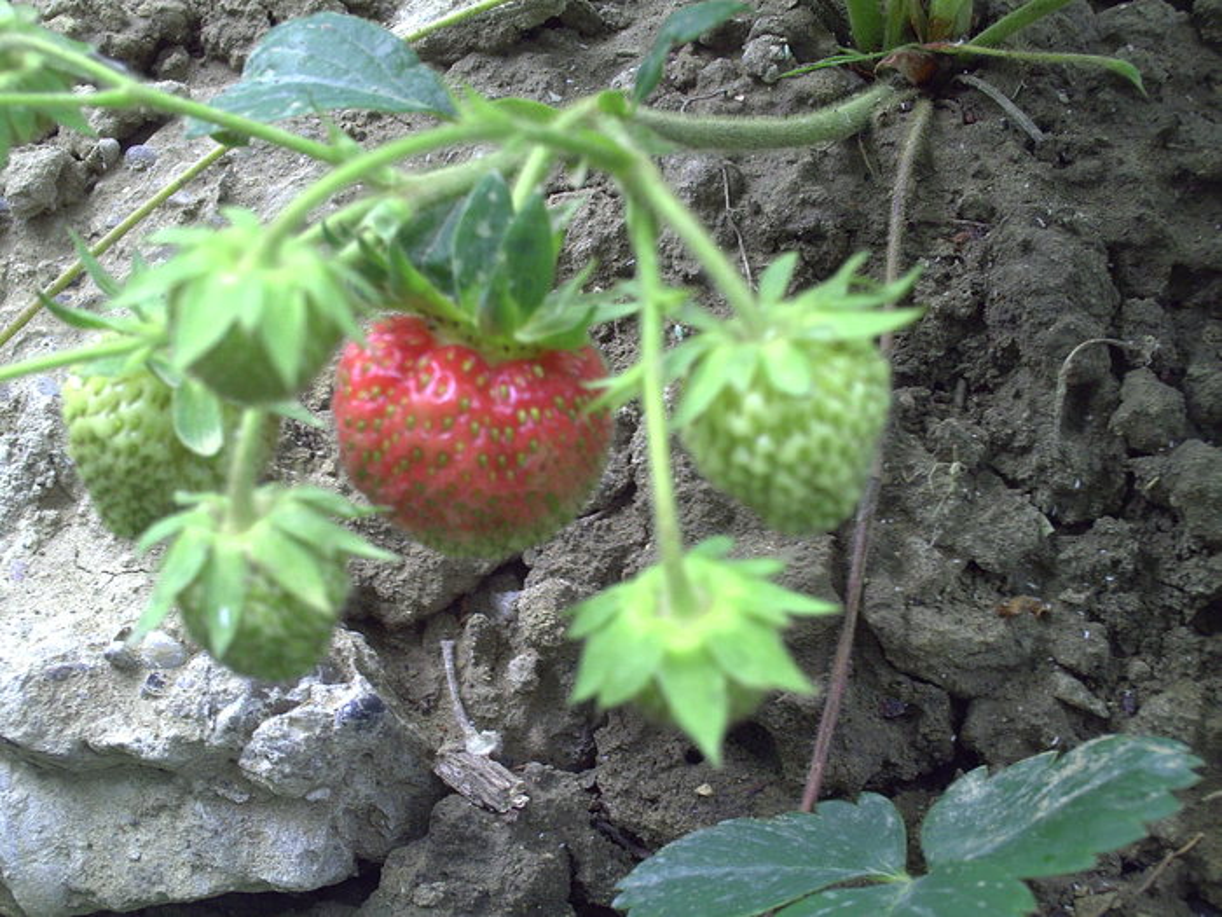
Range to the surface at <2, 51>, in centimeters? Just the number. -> 21.9
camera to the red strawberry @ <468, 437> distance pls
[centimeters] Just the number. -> 20.9
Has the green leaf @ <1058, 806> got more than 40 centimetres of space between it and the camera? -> No
